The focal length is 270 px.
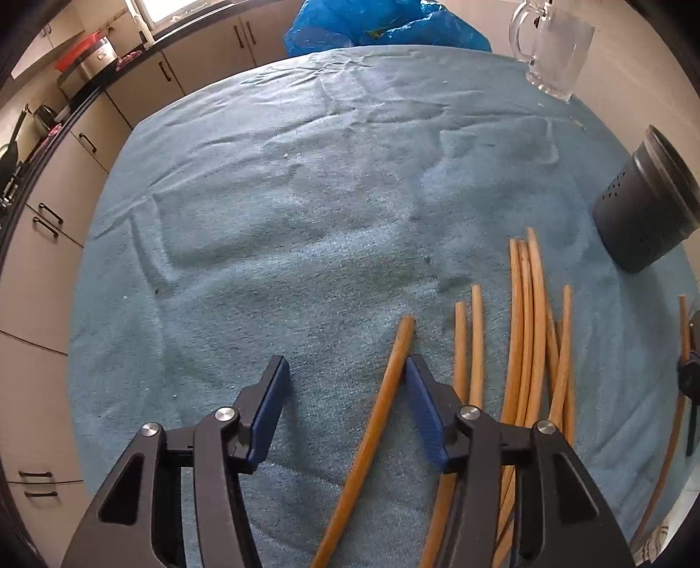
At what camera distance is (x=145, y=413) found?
121mm

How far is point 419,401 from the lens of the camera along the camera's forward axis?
96mm

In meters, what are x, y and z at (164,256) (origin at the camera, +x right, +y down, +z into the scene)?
(-0.130, -0.026, 0.159)

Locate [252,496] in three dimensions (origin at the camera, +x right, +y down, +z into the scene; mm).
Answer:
(-50, 107, 104)

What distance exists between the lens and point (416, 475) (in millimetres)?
105

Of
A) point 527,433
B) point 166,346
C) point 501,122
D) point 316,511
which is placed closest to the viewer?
point 527,433

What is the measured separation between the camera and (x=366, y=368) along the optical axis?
0.126 meters

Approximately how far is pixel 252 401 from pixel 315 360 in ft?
0.150

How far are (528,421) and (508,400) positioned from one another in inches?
0.66

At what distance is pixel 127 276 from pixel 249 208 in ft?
0.375

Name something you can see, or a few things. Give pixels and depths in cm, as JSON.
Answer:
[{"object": "blue towel", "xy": [306, 196], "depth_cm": 16.4}]

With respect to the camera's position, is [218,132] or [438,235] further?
[218,132]

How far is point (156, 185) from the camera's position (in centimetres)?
18.9

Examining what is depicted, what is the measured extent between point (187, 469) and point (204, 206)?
177mm

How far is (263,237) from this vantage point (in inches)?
6.13

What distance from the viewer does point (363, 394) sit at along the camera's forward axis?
0.121m

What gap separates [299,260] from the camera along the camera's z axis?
14.8cm

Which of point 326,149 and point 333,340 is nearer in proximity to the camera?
point 333,340
